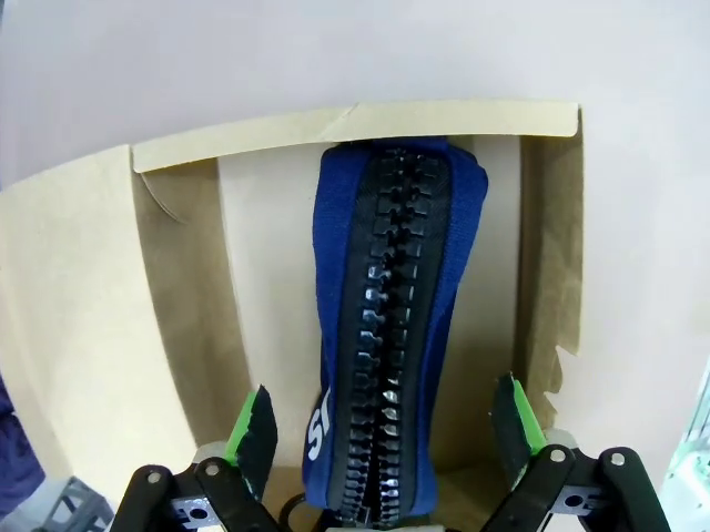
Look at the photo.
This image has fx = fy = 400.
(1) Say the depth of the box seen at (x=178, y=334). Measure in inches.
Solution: 7.2 in
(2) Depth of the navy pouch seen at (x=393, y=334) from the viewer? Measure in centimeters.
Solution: 13.9 cm
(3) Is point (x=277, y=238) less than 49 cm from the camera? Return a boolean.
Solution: True
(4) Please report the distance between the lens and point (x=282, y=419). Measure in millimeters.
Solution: 278 mm
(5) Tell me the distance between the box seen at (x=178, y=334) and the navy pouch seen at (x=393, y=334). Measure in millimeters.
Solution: 110 mm
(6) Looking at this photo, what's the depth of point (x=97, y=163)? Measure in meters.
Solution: 0.151 m
